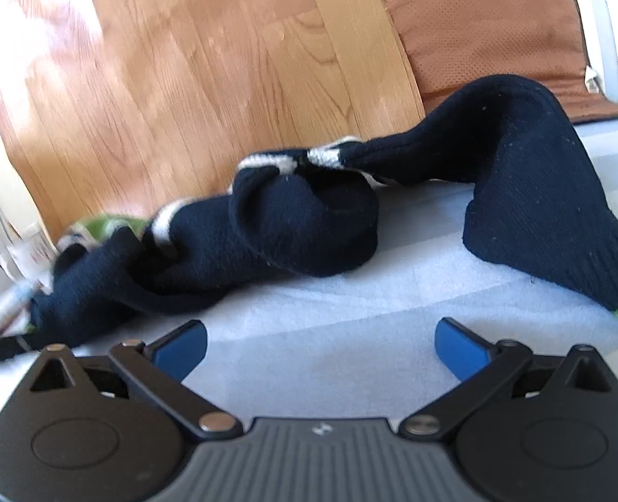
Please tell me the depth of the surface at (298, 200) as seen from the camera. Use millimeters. about 182mm
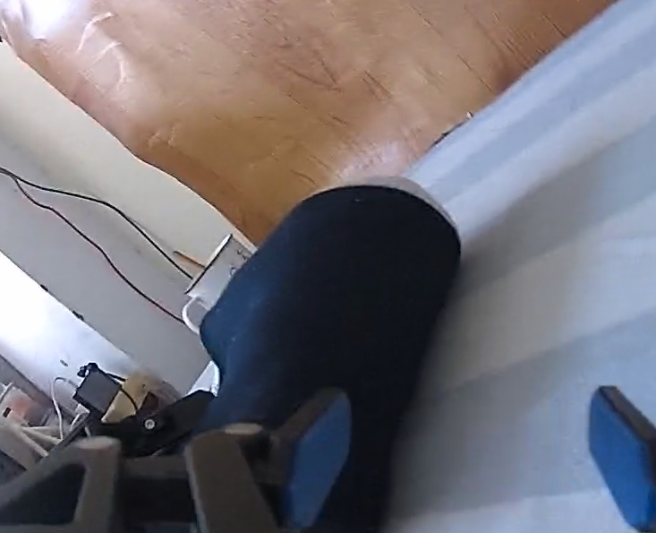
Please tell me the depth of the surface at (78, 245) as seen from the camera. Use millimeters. about 1000mm
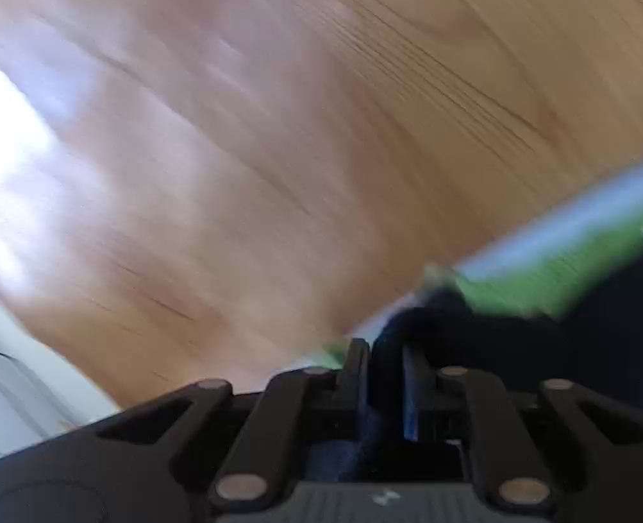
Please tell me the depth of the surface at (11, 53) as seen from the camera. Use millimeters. about 332mm
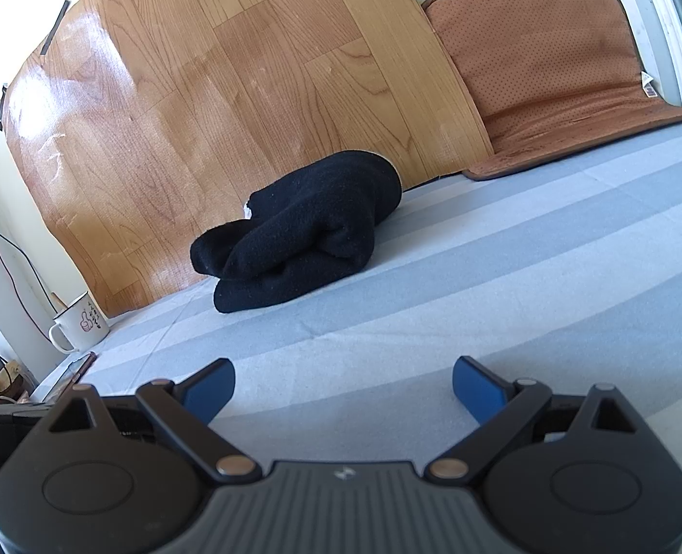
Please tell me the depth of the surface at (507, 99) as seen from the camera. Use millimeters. about 324mm
